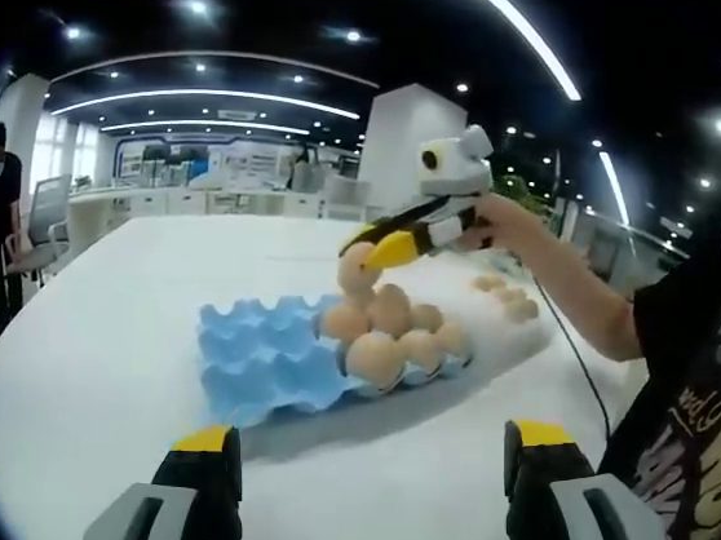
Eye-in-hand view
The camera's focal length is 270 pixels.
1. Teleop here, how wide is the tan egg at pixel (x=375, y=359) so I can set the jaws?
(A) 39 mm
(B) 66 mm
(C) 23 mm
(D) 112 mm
A
